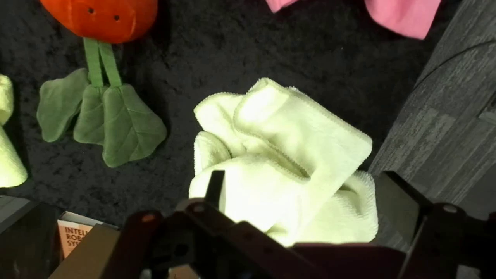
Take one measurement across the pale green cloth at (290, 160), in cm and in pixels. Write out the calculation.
True size ≈ 16.5 cm
Opposite edges: (194, 166), (366, 157)
Apparent size = √((366 - 194)² + (166 - 157)²) = 172 px
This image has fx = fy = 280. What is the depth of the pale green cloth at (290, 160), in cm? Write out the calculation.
Depth = focal length × true size / apparent size = 280 × 16.5 / 172 = 26.9 cm
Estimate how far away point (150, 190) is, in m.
0.341
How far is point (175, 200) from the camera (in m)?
0.345
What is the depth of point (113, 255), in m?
0.089
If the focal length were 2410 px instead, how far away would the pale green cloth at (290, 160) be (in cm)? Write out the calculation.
Depth = focal length × true size / apparent size = 2410 × 16.5 / 172 = 231.2 cm
